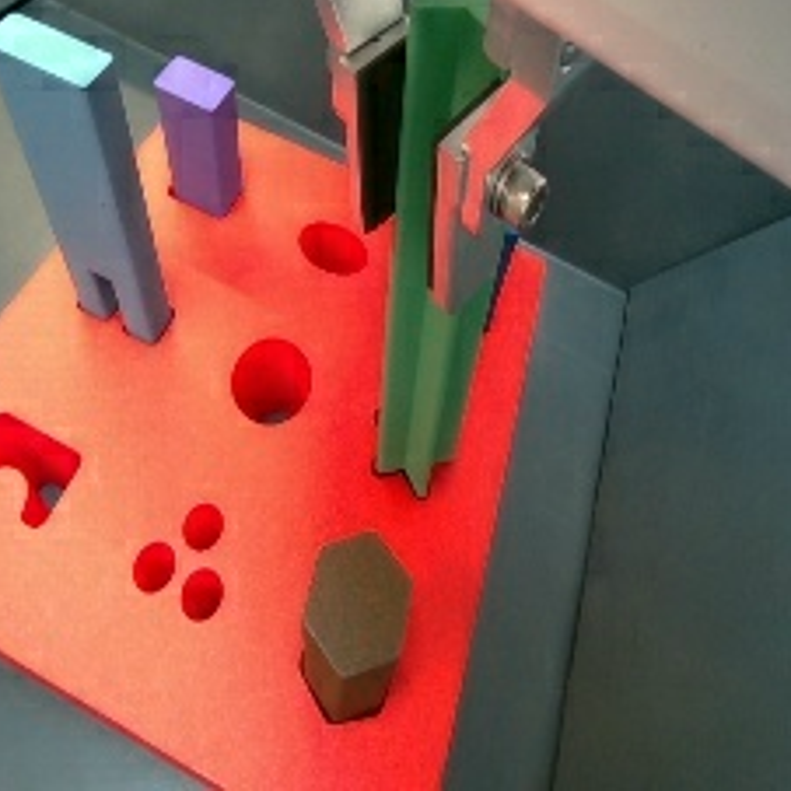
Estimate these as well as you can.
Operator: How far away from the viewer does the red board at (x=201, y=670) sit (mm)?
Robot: Looks like 190 mm.
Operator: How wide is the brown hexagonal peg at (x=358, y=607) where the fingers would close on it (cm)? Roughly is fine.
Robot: 3 cm, roughly.
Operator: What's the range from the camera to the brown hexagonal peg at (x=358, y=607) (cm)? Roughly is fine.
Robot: The depth is 16 cm.
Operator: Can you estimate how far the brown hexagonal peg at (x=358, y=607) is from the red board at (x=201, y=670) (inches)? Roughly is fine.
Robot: Around 3 in, point to point.
